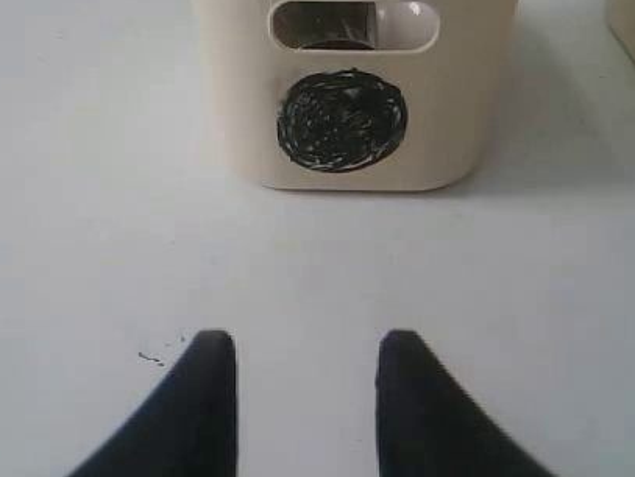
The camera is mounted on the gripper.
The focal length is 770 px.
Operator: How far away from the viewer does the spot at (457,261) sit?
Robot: 38.9 cm
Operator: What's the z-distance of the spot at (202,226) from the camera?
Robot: 40.7 cm
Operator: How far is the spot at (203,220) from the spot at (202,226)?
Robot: 0.6 cm
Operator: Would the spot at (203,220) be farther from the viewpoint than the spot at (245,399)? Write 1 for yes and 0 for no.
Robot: 1
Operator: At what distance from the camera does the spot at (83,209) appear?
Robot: 41.7 cm
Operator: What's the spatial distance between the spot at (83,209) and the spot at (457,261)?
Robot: 20.2 cm
